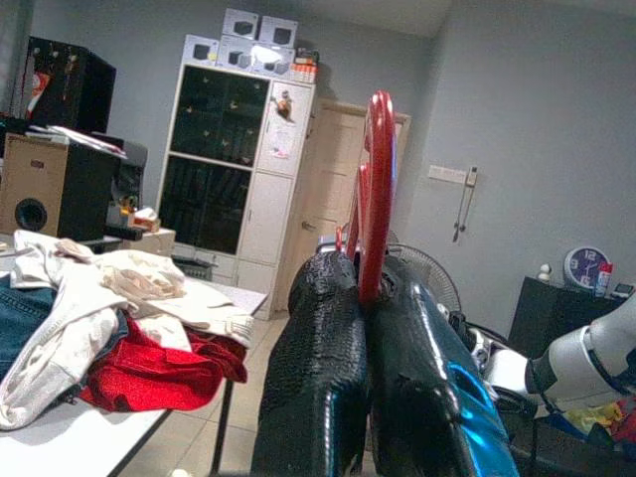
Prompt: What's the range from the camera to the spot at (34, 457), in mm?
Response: about 411 millimeters

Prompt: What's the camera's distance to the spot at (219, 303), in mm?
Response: about 880 millimeters

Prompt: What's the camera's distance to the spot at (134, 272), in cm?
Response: about 69.6 centimeters

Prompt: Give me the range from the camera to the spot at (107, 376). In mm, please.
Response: about 554 millimeters

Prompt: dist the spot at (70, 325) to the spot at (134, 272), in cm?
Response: about 16.4 centimeters

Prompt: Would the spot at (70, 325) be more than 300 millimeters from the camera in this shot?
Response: yes

